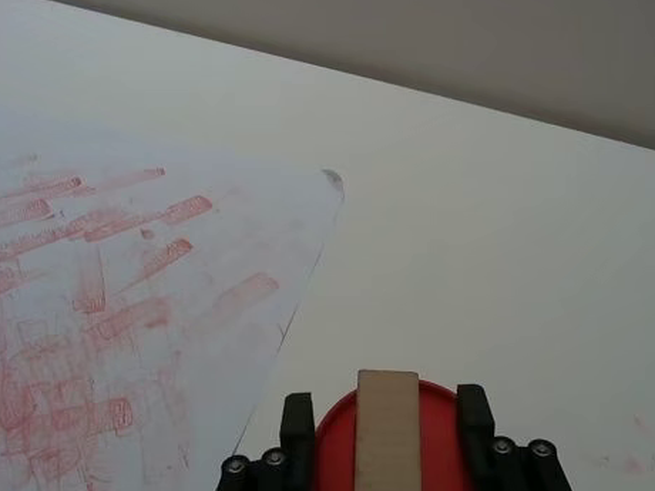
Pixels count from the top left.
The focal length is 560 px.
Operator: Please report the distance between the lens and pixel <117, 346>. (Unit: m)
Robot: 0.218 meters
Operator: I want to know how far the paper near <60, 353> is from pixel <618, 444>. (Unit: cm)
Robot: 20.9 centimeters
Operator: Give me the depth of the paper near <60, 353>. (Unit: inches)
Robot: 8.5 inches
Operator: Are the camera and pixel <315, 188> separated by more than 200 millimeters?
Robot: yes
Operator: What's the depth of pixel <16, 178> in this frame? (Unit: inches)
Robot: 11.0 inches
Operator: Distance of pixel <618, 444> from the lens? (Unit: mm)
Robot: 192 millimeters
